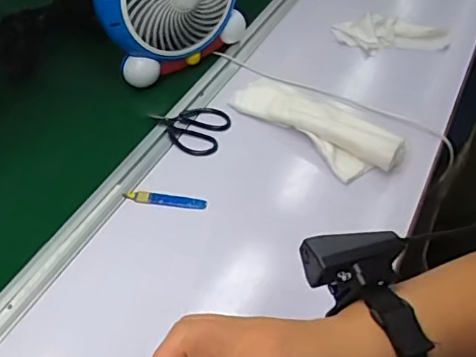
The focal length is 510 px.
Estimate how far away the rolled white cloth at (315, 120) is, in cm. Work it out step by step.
Edge pixels: (245, 86), (391, 171)
Real size ~ 21.8 cm
Apparent size = sqrt((391 - 245)**2 + (171 - 86)**2) = 169 px
Distance = focal length * real size / apparent size = 510 * 21.8 / 169 = 65.8 cm
